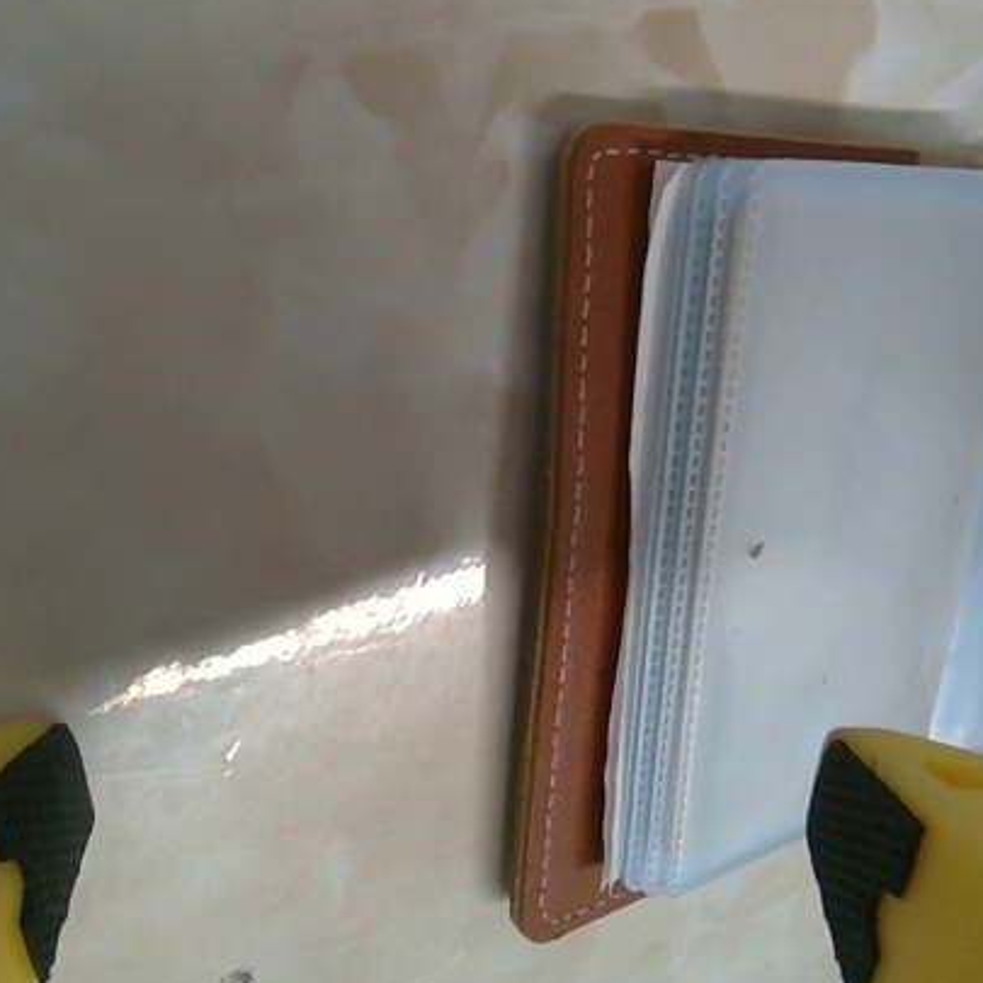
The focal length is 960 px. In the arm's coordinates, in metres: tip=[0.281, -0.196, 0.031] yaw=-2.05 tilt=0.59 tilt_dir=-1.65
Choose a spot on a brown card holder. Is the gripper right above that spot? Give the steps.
Brown card holder: at (608, 163)
Where the gripper would land: (359, 685)
Error right in the image ≈ 0.027 m
Error up in the image ≈ 0.058 m
Image right, in the arm's axes = (cos(yaw), sin(yaw)) = (cos(-2.05), sin(-2.05)) = (-0.461, -0.887)
Image up, in the arm's axes = (-sin(yaw), cos(yaw)) = (0.887, -0.461)
Move = error right * image right + error up * image up = 0.027 * (-0.461, -0.887) + 0.058 * (0.887, -0.461) = (0.039, -0.051) m
Target = tip + move = (0.281, -0.196) + (0.039, -0.051) = (0.320, -0.247) m
Distance to move = sqrt(0.039^2 + (-0.051)^2) = 0.064 m
Lined up (within 0.02 m)? 0.064 >= 0.02, so no
